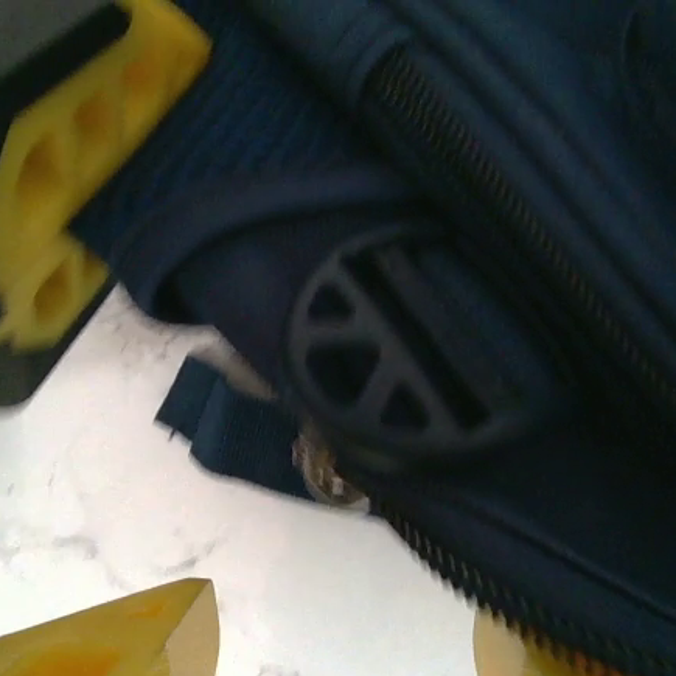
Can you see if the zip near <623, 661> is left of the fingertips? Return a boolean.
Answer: False
